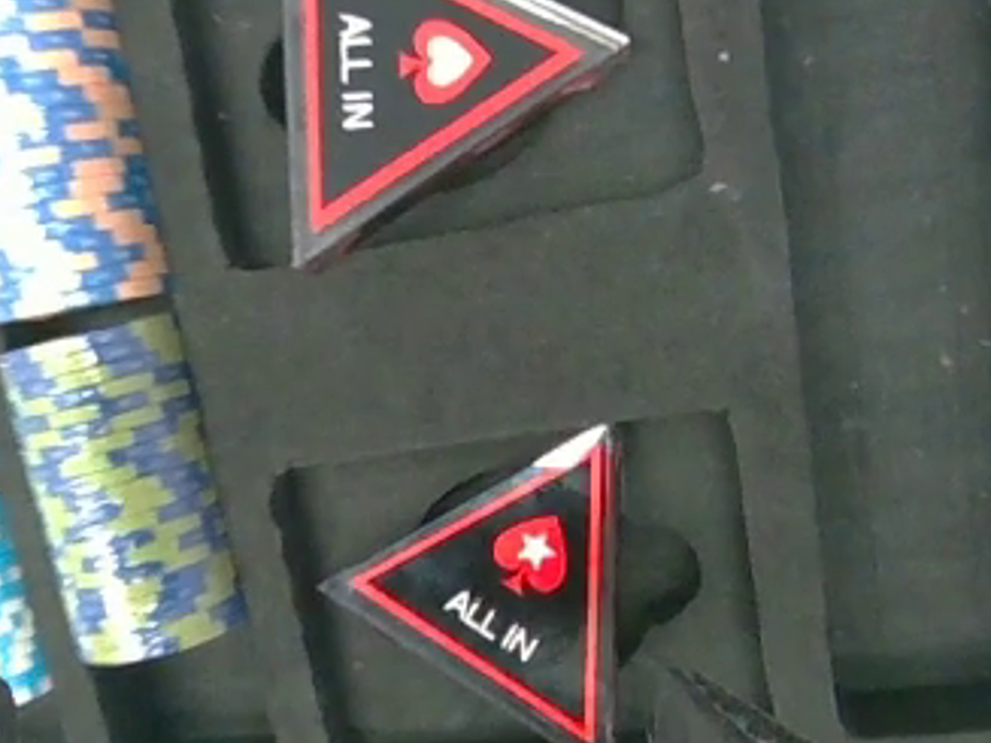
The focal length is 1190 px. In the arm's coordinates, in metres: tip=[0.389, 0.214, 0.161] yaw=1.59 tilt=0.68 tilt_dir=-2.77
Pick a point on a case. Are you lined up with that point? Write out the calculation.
Case: pixel (928, 250)
Going straight down, the gripper lands at: (481, 535)
Gap right in the picture: about 0.081 m
Gap up in the picture: about 0.053 m
Picture right, in the arm's axes = (cos(yaw), sin(yaw)) = (cos(1.59), sin(1.59)) = (-0.019, 1.000)
Picture up, in the arm's axes = (-sin(yaw), cos(yaw)) = (-1.000, -0.019)
Move = gap right * picture right + gap up * picture up = 0.081 * (-0.019, 1.000) + 0.053 * (-1.000, -0.019) = (-0.055, 0.080) m
New position = tip + move = (0.389, 0.214) + (-0.055, 0.080) = (0.334, 0.294) m
Length of the move = sqrt((-0.055)^2 + 0.080^2) = 0.097 m
Lined up (within 0.02 m)? 0.097 >= 0.02, so no
